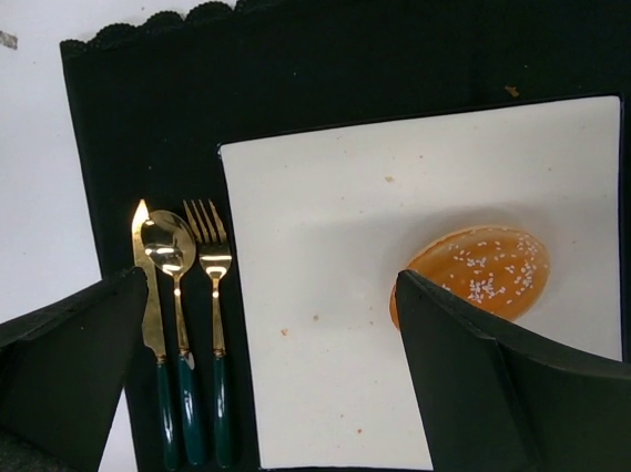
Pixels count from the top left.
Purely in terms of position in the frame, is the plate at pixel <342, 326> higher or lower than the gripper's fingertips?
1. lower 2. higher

1.

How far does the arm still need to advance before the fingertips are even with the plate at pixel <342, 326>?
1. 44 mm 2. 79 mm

1.

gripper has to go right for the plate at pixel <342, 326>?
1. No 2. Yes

2.

